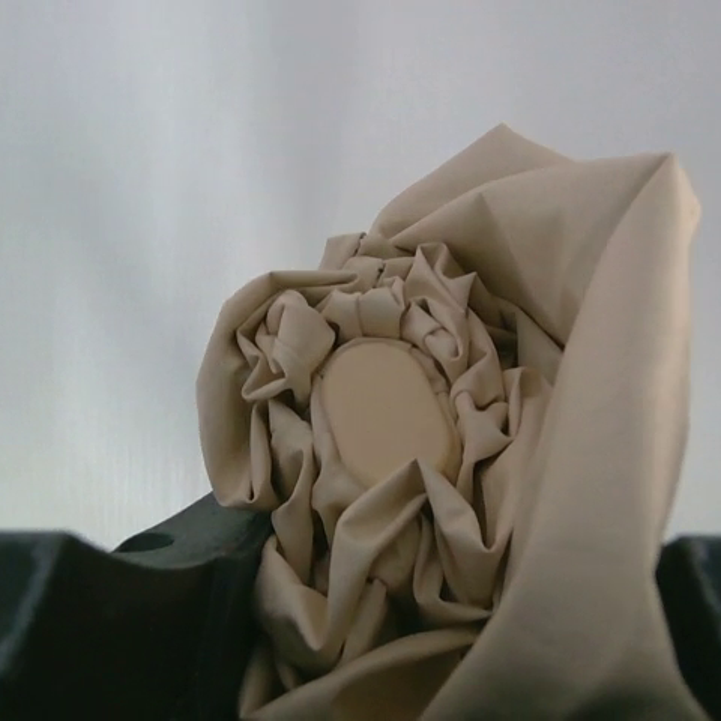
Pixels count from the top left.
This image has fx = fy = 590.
[request] I'm wondering whether the smooth oval cap is less wide than 0.04 m. Yes or no?
[reply] Yes
[request] Give me the depth of the gathered beige canopy.
[reply] Along the camera's viewing axis, the gathered beige canopy is 0.087 m out.
